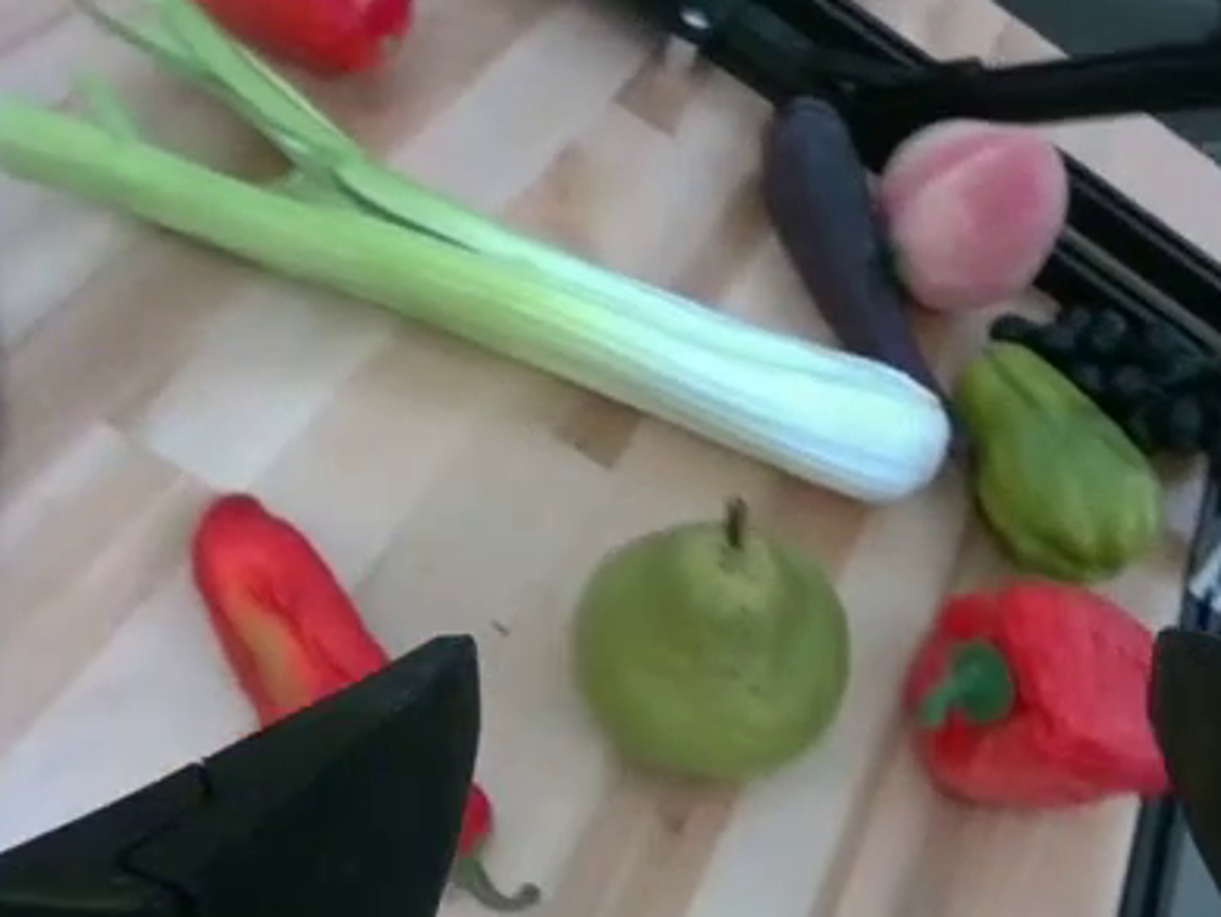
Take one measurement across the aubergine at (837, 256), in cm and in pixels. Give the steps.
True size: about 3.9 cm
Edge pixels: (794, 270), (887, 240)
Size in pixels = sqrt((887 - 794)^2 + (270 - 240)^2) = 98 px
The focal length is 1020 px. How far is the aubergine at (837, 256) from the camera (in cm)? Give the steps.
Depth = focal length * true size / size in pixels = 1020 * 3.9 / 98 = 40.6 cm
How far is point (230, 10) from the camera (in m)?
0.356
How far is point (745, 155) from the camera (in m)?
0.448
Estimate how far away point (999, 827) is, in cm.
35.1
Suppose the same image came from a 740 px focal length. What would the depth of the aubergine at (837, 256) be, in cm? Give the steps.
Depth = focal length * true size / size in pixels = 740 * 3.9 / 98 = 29.4 cm
